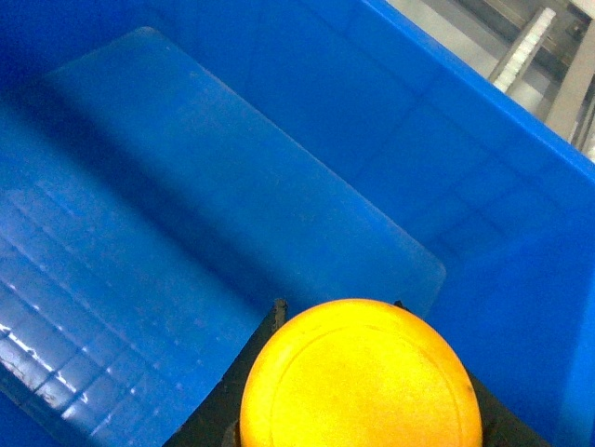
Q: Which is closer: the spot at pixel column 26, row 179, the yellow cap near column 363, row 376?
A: The yellow cap near column 363, row 376 is the nearer one.
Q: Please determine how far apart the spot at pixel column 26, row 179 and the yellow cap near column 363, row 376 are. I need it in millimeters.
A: My estimate is 329 mm.
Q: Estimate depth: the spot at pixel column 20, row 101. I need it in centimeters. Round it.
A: 31 cm or so.
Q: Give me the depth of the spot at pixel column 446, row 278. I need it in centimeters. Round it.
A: Maybe 35 cm.
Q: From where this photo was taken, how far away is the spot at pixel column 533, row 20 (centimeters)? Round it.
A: Looks like 67 cm.
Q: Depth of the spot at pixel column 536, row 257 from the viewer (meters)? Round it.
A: Roughly 0.25 m from the viewpoint.
